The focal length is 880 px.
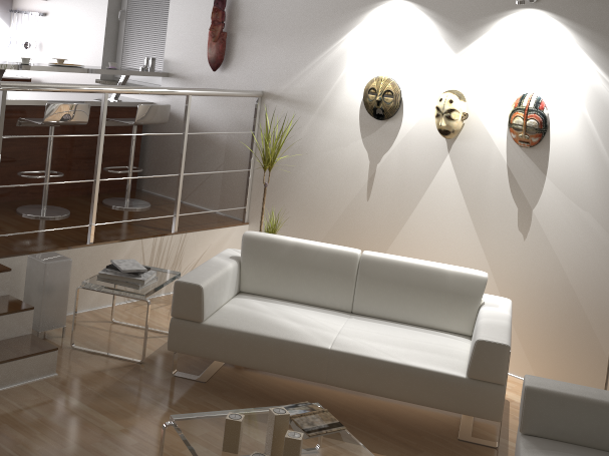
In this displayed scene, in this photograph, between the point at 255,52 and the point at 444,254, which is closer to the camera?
the point at 444,254

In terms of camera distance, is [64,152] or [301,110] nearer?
[301,110]

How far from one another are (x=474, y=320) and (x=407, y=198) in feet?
4.06

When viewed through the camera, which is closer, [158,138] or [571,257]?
[571,257]

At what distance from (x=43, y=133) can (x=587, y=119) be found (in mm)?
4053

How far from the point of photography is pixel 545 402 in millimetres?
3932

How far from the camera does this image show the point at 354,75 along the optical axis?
6.25 meters

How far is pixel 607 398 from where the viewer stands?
12.9 ft

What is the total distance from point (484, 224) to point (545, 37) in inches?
49.5

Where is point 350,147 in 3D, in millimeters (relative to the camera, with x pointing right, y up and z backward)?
(333, 577, -6340)

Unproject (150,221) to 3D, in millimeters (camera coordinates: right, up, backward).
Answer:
(-1151, 49, -6647)

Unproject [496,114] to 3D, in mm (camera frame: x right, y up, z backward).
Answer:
(1224, 722, -5608)

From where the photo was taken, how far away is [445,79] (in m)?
5.80

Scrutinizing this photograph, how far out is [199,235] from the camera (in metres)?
6.61

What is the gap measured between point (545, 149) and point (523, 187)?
28 cm

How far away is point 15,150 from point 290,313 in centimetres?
285

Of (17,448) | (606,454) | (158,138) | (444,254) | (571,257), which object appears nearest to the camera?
(606,454)

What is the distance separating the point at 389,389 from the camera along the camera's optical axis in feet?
15.2

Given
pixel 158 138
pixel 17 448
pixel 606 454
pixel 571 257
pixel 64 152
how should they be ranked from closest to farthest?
pixel 606 454
pixel 17 448
pixel 571 257
pixel 64 152
pixel 158 138

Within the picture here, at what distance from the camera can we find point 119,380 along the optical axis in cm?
493

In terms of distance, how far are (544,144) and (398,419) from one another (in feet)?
6.14

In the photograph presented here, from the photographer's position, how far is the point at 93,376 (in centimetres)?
494

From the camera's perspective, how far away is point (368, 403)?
5.06 metres
